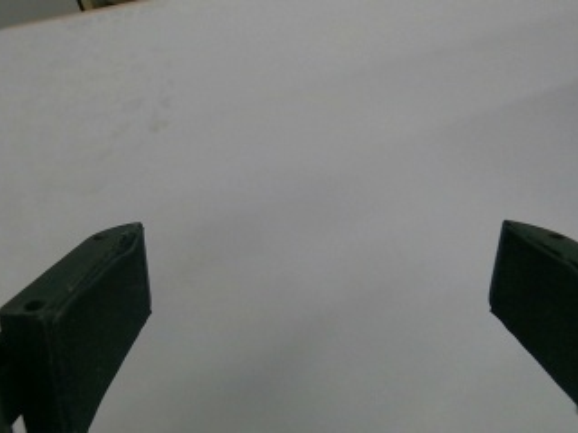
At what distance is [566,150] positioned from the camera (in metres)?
0.207

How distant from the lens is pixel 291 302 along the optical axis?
0.510ft

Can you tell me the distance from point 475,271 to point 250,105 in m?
0.154

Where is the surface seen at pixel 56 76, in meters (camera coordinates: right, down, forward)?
(-0.161, -0.097, 0.266)

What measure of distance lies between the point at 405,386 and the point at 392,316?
0.085ft

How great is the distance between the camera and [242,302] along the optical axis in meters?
0.156

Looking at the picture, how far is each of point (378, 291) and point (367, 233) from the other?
2.9 cm

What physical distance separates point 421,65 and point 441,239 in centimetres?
14.1

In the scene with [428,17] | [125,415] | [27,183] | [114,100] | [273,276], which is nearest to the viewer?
[125,415]

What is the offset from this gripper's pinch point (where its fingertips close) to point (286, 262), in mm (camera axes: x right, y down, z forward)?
(-7, 12, 53)

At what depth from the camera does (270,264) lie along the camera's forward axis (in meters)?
0.167

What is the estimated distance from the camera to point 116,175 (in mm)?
202

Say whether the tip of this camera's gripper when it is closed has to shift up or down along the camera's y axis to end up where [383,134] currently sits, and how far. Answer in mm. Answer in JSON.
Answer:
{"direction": "up", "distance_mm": 53}

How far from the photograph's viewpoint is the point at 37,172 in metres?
0.206

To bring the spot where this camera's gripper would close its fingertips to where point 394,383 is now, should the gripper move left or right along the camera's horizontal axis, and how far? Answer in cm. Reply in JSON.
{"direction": "right", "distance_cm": 3.0}

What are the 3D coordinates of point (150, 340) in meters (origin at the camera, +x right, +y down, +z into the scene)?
(-0.052, 0.047, 0.146)

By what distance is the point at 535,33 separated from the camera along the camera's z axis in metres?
0.284

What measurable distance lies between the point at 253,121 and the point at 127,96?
0.292 ft

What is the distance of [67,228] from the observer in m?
0.181

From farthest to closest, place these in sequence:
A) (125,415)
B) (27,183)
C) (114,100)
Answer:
(114,100) → (27,183) → (125,415)

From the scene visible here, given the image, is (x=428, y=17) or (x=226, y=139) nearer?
(x=226, y=139)

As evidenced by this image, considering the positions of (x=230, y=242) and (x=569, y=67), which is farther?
(x=569, y=67)

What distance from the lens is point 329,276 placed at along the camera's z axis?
0.534 feet

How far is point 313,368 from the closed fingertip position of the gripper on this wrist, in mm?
53

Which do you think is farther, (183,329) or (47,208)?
(47,208)

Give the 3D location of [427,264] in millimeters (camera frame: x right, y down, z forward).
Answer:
(58, 20, 166)

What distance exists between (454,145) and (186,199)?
5.61 inches
